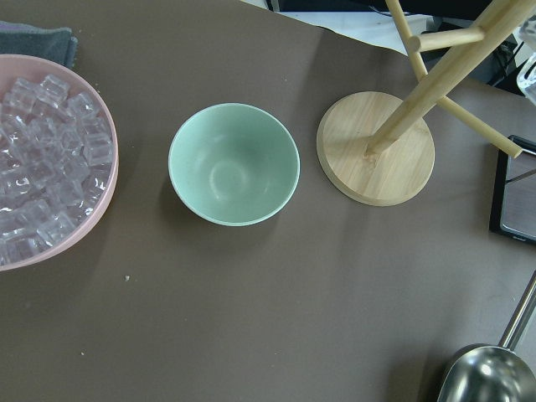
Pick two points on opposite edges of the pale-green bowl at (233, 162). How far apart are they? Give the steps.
Physical size ≈ 13.3 cm
Edge pixels: (168, 164), (299, 164)
Apparent size = 299 - 168 = 131 px
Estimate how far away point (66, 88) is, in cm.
36.7
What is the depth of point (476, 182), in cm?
49.2
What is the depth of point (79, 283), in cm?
39.7
